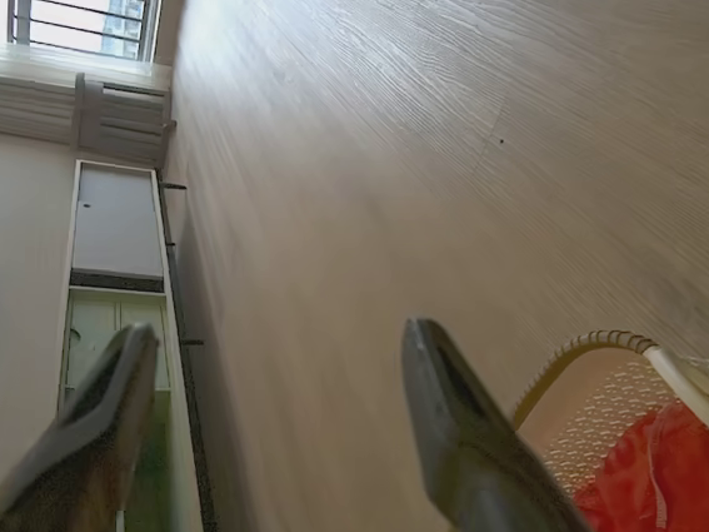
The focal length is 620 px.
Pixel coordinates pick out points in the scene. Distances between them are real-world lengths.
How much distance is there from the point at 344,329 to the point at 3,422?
51.46 inches

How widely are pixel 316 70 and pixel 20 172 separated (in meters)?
2.357

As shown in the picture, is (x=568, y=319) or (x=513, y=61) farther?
(x=513, y=61)

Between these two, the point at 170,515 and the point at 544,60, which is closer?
the point at 544,60

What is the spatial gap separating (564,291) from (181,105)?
9.291 feet

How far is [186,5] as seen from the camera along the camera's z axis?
3.249 m

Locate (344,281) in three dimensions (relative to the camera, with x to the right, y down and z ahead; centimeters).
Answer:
(-2.1, 2.8, 115.9)

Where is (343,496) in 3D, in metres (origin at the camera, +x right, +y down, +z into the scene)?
(-0.023, 0.406, 1.116)

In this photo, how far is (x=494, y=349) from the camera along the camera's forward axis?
762 millimetres

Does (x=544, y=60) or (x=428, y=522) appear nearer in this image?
(x=544, y=60)

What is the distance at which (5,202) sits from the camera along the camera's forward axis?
9.072 feet

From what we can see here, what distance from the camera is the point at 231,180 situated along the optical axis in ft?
6.621

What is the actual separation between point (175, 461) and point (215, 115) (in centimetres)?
133.6

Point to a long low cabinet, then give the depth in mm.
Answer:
(119, 222), 2215 mm

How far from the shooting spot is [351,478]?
42.60 inches

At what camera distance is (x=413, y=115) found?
3.169 ft

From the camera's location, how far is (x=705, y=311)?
0.527 metres

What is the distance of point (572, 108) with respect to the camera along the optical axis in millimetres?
668
